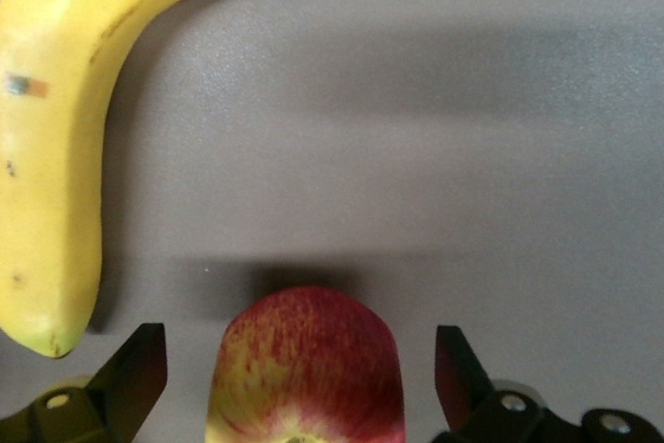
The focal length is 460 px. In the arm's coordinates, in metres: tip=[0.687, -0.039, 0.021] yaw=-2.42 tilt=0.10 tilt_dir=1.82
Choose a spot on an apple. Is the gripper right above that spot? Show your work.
Apple: pixel (308, 373)
Where the gripper would land: (300, 350)
Offset right in the picture ≈ 0.006 m
Offset up in the picture ≈ 0.013 m (as if seen from straight overhead; perspective puts the point's pixel below the landing spot)
Picture right, in the arm's axes = (cos(yaw), sin(yaw)) = (cos(-2.42), sin(-2.42)) = (-0.751, -0.661)
Picture up, in the arm's axes = (-sin(yaw), cos(yaw)) = (0.661, -0.751)
Move = offset right × picture right + offset up × picture up = 0.006 × (-0.751, -0.661) + 0.013 × (0.661, -0.751) = (0.004, -0.014) m
New position = tip + move = (0.687, -0.039) + (0.004, -0.014) = (0.691, -0.053) m
Length of the move = √(0.004² + (-0.014)²) = 0.015 m
Lined up (within 0.02 m)? 0.015 < 0.02, so yes
